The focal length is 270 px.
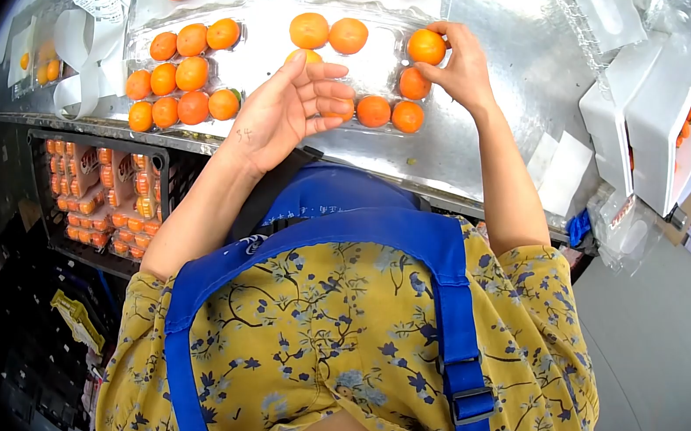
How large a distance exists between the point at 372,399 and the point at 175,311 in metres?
0.139

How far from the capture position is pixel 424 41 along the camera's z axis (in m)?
0.287

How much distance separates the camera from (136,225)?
0.456m

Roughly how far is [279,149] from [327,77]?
0.280 ft

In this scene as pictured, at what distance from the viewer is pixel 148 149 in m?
0.349

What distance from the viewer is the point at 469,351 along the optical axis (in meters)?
0.139

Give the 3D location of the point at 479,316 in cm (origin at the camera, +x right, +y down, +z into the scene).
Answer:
(10.3, 7.9, 18.0)

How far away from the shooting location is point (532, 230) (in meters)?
0.268

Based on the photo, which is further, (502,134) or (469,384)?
(502,134)

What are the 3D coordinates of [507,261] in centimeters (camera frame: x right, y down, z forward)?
(18.5, 5.3, 26.6)

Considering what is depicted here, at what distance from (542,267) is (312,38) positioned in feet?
1.260

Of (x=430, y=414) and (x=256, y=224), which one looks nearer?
(x=430, y=414)

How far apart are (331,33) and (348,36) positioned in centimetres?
2.4

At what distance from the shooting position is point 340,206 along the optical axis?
277 mm

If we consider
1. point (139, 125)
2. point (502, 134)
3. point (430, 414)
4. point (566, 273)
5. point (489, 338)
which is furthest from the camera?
point (139, 125)

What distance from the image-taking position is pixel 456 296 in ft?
0.530

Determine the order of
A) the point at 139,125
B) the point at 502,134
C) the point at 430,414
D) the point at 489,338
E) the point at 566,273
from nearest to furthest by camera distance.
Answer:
the point at 430,414, the point at 489,338, the point at 566,273, the point at 502,134, the point at 139,125

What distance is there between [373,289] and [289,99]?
7.73 inches

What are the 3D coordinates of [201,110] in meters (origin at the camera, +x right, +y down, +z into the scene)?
(-0.212, -0.151, 0.332)

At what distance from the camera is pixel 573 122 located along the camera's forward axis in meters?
0.409

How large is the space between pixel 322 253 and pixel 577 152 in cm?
63.7

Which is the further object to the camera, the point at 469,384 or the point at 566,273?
the point at 566,273

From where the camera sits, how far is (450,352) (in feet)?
0.457
